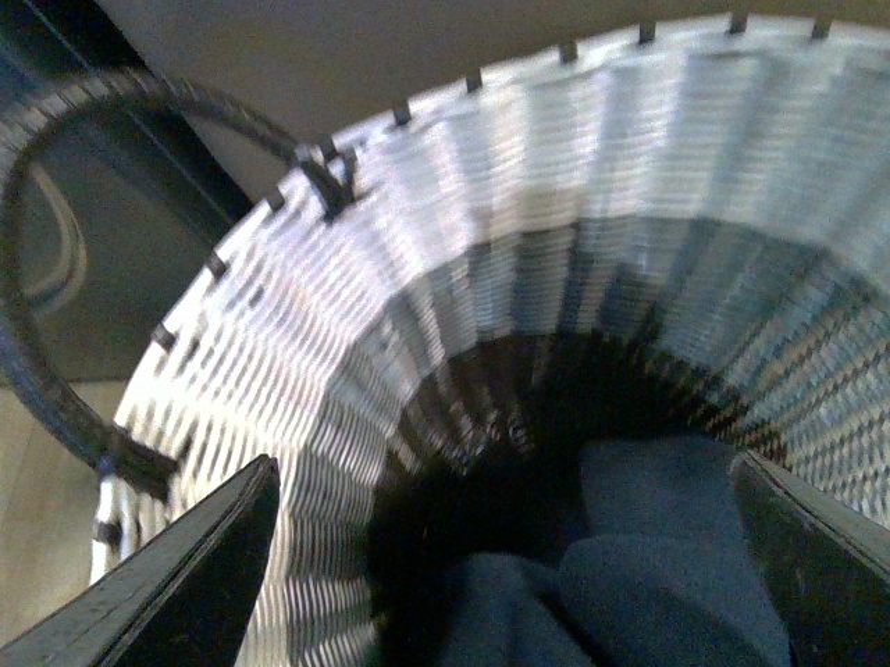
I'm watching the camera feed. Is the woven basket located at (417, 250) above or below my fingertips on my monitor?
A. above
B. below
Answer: A
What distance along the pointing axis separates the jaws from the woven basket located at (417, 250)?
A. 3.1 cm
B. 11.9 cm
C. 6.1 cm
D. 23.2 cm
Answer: D
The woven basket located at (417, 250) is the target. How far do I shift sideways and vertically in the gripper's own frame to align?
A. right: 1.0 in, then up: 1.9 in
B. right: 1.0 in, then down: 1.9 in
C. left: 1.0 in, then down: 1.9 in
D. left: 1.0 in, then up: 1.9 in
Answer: C
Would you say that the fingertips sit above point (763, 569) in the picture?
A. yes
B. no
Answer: A
